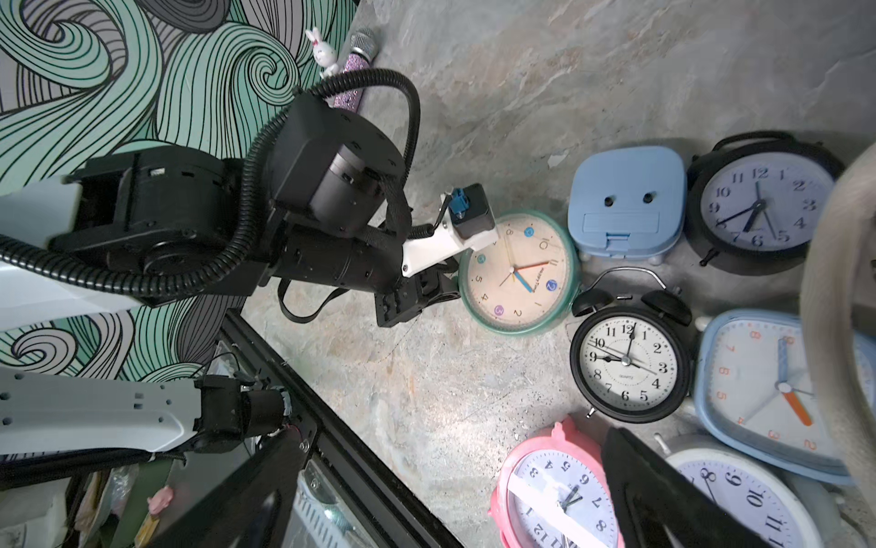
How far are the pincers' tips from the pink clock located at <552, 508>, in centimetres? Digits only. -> 22
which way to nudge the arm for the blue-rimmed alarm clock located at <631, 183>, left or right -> right
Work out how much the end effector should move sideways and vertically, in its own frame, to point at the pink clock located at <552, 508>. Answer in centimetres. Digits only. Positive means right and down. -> (9, 19)
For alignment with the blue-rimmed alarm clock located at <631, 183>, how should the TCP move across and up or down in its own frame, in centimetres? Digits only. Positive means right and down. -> (16, -3)
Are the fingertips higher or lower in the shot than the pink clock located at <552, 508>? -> higher
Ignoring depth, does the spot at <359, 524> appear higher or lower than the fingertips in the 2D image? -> lower
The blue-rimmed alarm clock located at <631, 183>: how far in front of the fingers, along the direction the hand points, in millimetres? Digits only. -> 214
